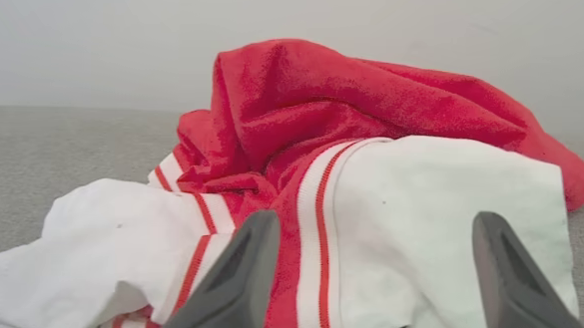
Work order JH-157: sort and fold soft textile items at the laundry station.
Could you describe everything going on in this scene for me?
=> A crumpled piece of soft red and white fabric with striped bands lies on a grey surface. Behind it is a plain, pale background. Two dark gripper fingers reach in from the bottom of the view, in front of the fabric.
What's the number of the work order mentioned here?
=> The work order number is JH-157.
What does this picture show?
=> It shows a rumpled red and white cloth item with striped bands on a grey surface, seen between two dark gripper fingers.
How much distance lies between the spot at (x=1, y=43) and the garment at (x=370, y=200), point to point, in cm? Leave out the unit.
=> 69.0
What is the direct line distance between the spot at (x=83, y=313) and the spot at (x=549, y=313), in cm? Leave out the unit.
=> 19.5
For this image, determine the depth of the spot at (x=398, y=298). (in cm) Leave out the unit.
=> 20.1
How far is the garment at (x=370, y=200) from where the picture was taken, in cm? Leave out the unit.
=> 19.5
